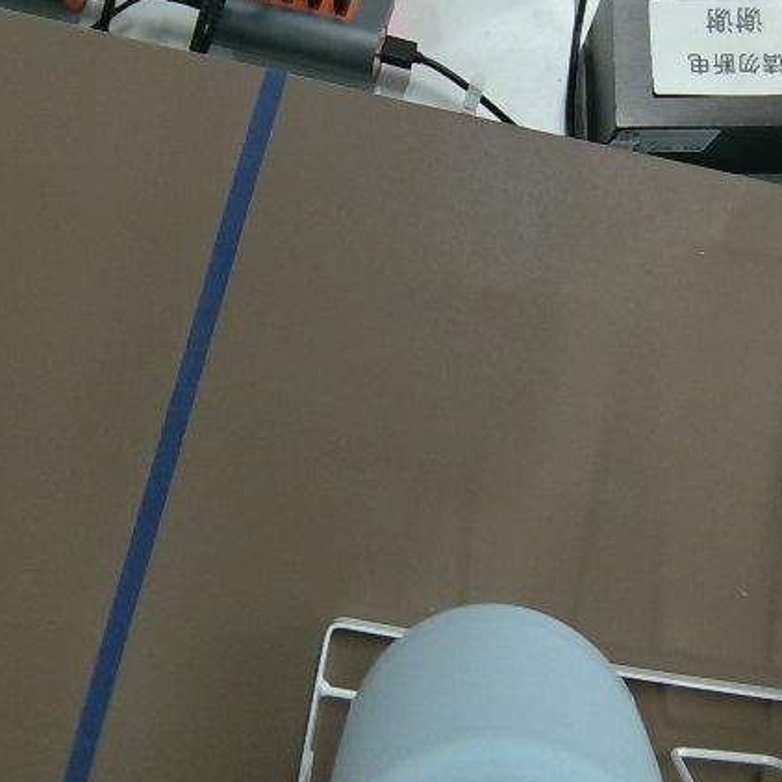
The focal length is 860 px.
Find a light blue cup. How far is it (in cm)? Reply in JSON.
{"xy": [490, 719], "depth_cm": 15.2}
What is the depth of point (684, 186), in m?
0.374
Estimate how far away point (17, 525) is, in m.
0.360
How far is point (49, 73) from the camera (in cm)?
38.0
